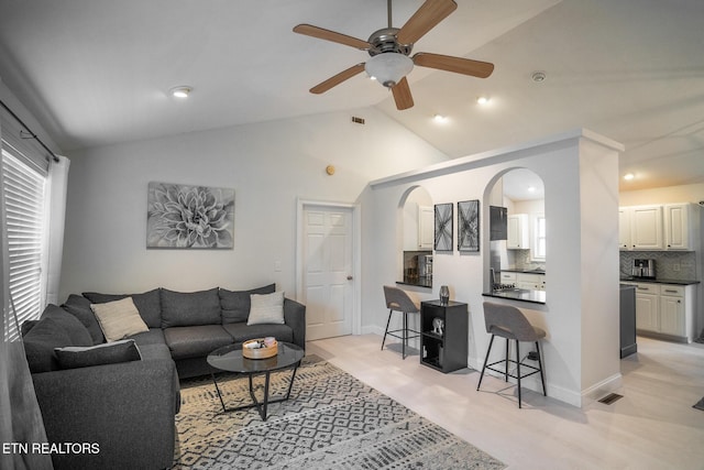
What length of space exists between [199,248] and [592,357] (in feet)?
13.7

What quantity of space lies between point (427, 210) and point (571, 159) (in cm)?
253

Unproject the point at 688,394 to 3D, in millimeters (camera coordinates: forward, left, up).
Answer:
(3348, -3048, -1447)

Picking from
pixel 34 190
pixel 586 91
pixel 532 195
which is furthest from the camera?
pixel 532 195

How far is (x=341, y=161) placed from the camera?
17.8 feet

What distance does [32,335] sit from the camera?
7.38 ft

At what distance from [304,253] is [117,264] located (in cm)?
219

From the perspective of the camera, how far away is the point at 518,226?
282 inches

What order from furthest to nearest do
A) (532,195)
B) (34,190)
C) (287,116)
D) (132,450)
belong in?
(532,195) → (287,116) → (34,190) → (132,450)

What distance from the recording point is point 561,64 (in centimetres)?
373

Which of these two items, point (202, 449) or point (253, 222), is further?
point (253, 222)

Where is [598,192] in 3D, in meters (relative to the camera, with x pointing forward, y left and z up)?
(3.33, -2.23, 0.39)

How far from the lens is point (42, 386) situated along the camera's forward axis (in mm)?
1874

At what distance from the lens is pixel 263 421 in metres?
2.81

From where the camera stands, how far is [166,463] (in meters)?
2.09

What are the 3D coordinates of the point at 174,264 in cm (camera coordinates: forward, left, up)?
(426, 205, -34)

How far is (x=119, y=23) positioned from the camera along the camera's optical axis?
1828 mm

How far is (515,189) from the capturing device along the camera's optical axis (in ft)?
23.5

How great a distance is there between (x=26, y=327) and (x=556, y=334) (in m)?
4.06

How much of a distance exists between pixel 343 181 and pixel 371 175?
19.6 inches

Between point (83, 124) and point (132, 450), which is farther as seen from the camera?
point (83, 124)

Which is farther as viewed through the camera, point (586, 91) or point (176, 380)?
point (586, 91)

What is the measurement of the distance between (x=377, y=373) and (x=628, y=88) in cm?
391
